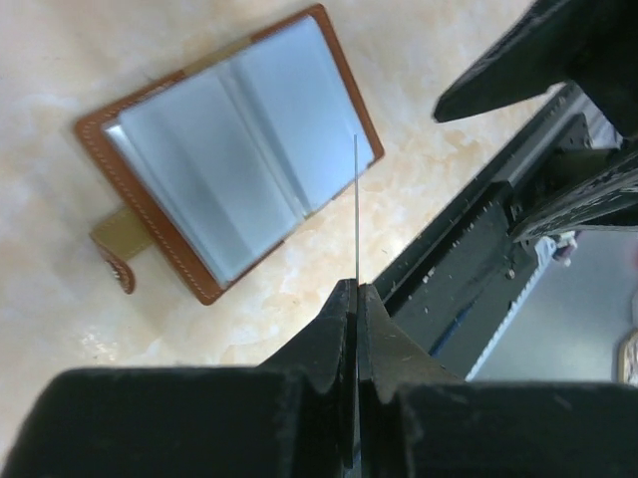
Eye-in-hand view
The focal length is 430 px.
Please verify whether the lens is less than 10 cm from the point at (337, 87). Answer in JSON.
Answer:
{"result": false}
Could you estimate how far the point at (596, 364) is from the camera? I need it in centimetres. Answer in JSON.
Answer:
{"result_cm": 60.2}
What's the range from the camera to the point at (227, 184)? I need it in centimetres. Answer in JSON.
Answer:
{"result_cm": 22.4}
